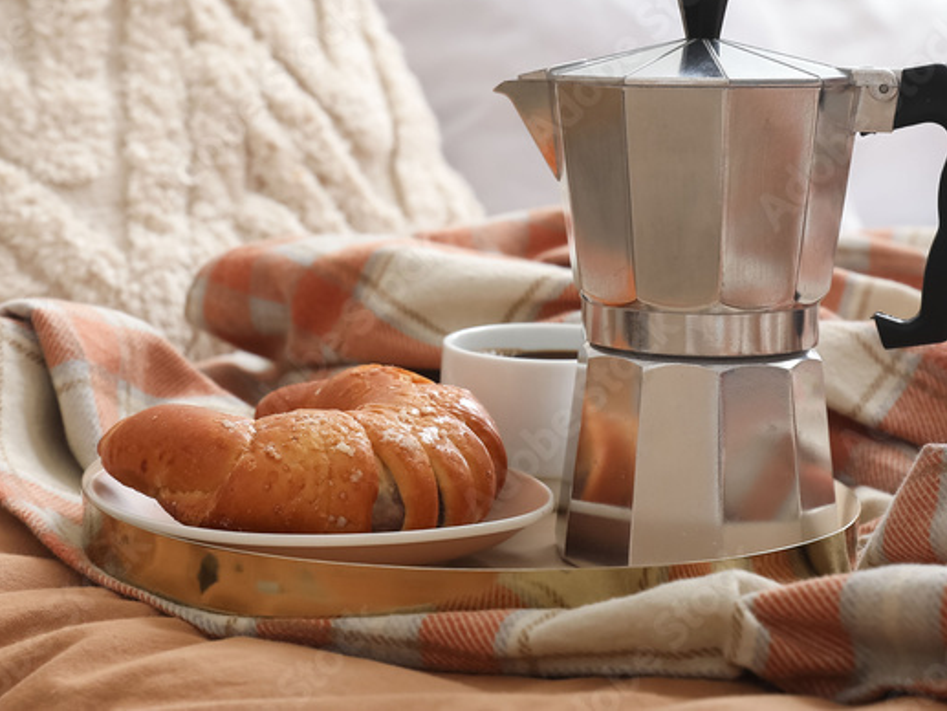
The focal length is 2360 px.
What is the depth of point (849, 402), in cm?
95.1
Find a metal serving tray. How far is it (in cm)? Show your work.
Pixel: (414, 587)
Opposite edges: (107, 570), (849, 565)
Span in pixels = sqrt((849 - 107)^2 + (570 - 565)^2) = 742 px
Real span: about 25.7 cm
Depth = focal length * real span / span in pixels = 2360 * 25.7 / 742 = 81.7 cm
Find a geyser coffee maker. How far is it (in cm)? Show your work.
Pixel: (728, 277)
Opposite edges: (662, 563), (772, 52)
Span in pixels = sqrt((772 - 662)^2 + (563 - 52)^2) = 523 px
Real span: about 18.9 cm
Depth = focal length * real span / span in pixels = 2360 * 18.9 / 523 = 85.3 cm
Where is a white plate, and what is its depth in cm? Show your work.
Pixel: (337, 546)
Opposite edges: (85, 495), (546, 514)
Span in pixels = sqrt((546 - 85)^2 + (514 - 495)^2) = 461 px
Real span: about 16.3 cm
Depth = focal length * real span / span in pixels = 2360 * 16.3 / 461 = 83.4 cm
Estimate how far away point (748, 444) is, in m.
0.851
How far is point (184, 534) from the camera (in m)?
0.826
